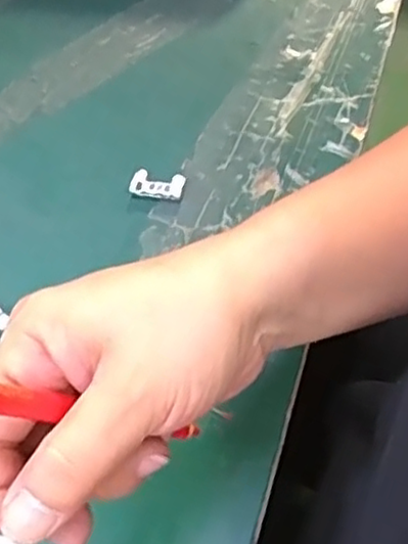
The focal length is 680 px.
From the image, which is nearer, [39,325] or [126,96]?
[39,325]

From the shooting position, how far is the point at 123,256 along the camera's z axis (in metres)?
0.39

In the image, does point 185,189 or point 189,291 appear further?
point 185,189

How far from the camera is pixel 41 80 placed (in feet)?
1.43

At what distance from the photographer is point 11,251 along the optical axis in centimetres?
38.8

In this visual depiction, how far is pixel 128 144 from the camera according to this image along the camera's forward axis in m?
0.41

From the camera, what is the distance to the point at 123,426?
0.21m

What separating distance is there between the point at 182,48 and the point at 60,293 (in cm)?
26.0

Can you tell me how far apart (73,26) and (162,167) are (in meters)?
0.13

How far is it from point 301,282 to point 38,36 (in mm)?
299

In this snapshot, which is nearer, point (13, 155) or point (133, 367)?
point (133, 367)

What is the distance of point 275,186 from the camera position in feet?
1.29

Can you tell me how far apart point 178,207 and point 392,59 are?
111.2 centimetres

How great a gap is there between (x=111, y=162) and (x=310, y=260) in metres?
0.19

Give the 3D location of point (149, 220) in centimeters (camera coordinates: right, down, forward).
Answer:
(-3.0, -3.0, 39.2)

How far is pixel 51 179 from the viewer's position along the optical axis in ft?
1.32

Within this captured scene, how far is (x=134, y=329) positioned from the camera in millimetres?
221

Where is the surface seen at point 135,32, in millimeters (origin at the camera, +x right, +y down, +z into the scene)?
(-46, -162, 450)

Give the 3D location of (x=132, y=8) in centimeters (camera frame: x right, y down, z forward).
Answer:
(-4.9, -18.1, 45.8)

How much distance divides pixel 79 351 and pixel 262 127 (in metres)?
0.23

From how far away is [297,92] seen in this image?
0.42m
